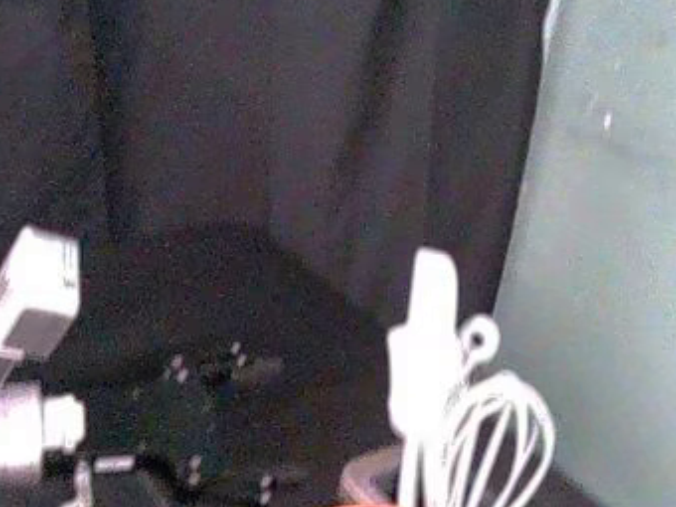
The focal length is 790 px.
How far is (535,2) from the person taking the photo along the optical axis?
0.884 meters

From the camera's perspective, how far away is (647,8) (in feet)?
2.703

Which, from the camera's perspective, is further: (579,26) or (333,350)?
(579,26)

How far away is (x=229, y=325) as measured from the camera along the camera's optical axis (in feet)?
2.517

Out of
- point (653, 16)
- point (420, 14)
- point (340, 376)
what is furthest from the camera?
point (420, 14)

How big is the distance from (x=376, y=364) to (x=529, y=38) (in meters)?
0.417

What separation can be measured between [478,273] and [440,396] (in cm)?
69.5

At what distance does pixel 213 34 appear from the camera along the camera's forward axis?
32.11 inches

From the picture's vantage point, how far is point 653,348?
88.9 cm

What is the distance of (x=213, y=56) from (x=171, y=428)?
1.612 ft

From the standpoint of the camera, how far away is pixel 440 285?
350 millimetres

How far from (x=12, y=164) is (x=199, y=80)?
0.684 ft

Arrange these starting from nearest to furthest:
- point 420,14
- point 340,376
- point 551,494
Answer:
point 551,494 → point 340,376 → point 420,14

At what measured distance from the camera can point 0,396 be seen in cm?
41.1

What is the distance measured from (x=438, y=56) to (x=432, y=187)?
0.536 ft

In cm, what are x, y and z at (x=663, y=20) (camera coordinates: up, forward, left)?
(23.2, 81.3, -32.5)

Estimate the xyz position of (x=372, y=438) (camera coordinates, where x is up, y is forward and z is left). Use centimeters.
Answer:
(-15.5, 64.6, -2.9)

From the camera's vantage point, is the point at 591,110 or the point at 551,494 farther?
the point at 591,110

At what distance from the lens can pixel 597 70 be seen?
883mm

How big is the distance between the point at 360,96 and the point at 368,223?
0.556ft

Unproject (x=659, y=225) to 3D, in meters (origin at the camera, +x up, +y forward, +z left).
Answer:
(0.029, 0.855, -0.344)

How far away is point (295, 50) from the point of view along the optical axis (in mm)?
861

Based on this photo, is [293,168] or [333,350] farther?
[293,168]
